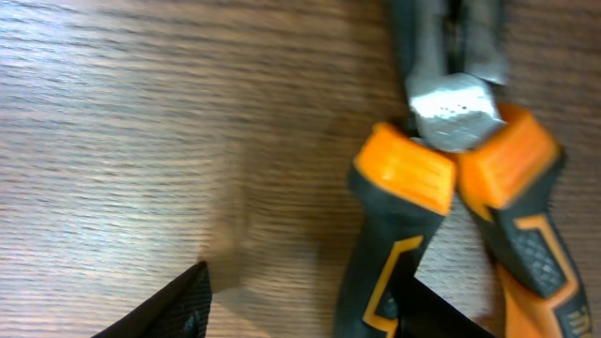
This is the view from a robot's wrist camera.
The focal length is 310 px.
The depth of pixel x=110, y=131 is 0.078 m.
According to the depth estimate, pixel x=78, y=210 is 0.087 m from the camera.
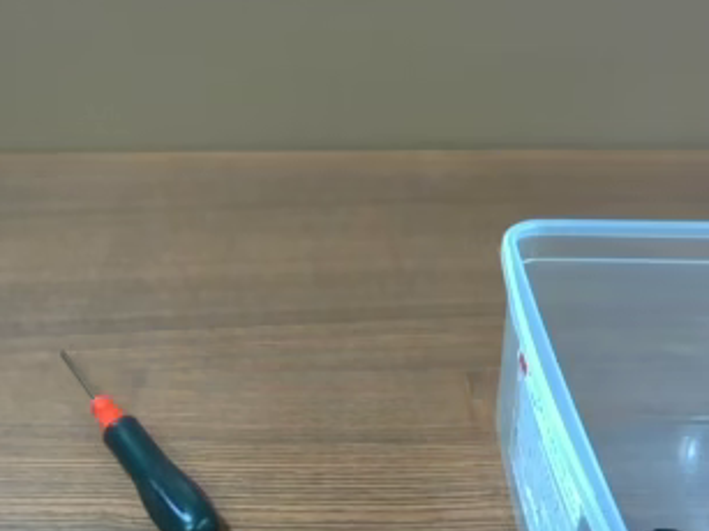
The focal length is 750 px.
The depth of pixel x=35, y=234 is 0.491 m.
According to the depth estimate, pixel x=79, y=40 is 0.567 m from the camera.
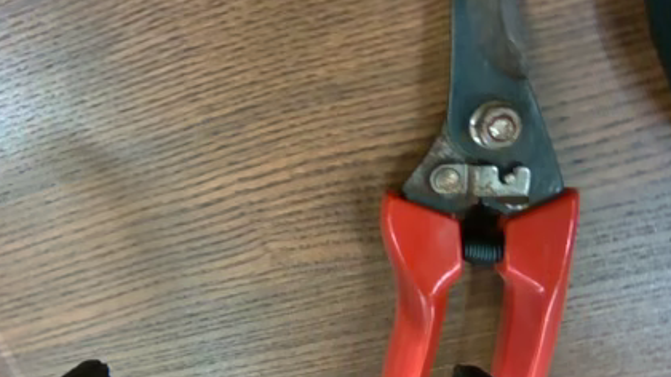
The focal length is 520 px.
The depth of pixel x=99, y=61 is 0.140 m.
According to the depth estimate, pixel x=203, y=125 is 0.146 m from the camera.
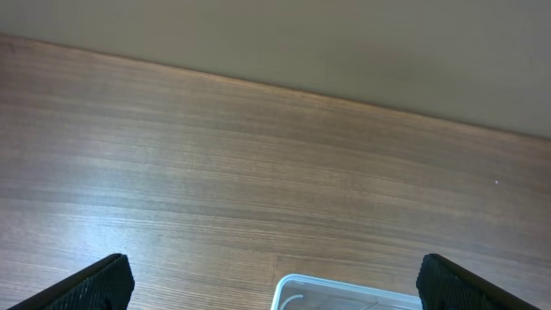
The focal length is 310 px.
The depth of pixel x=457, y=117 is 0.549 m.
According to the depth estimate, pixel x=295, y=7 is 0.396 m from the camera.
